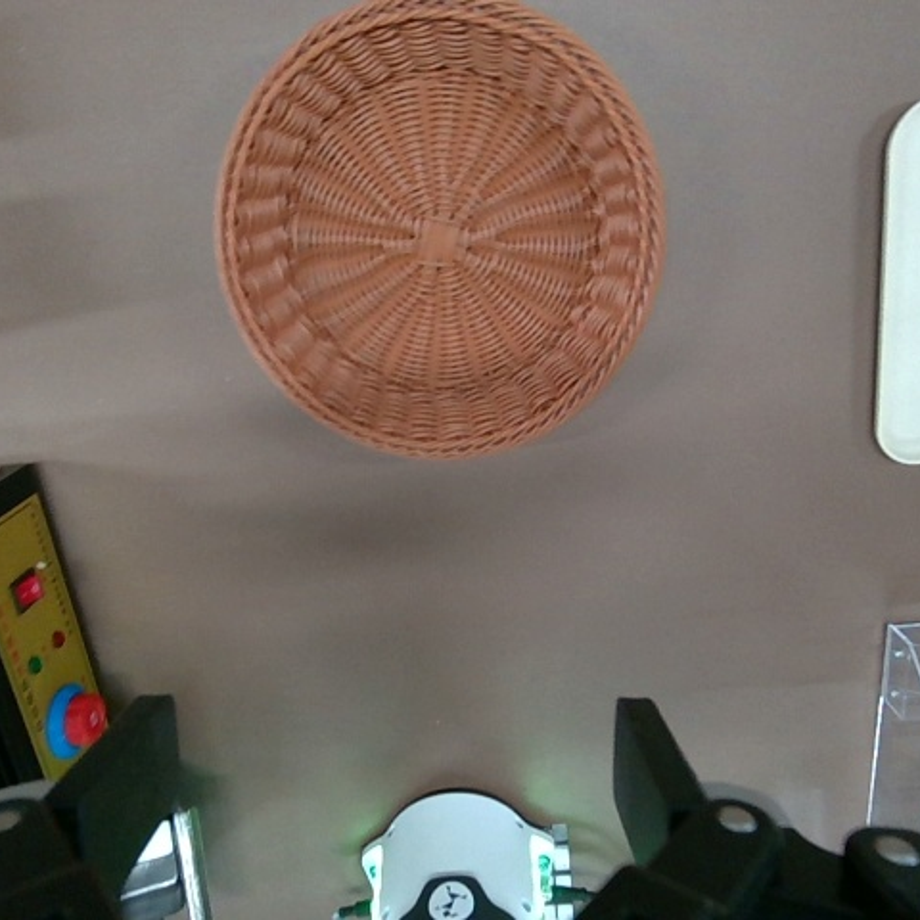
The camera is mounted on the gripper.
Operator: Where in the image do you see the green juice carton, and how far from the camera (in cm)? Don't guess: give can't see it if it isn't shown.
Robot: can't see it
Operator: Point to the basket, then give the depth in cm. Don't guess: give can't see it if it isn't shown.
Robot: (443, 225), 52 cm
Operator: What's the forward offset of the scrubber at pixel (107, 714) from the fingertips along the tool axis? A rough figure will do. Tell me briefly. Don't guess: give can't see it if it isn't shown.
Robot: can't see it
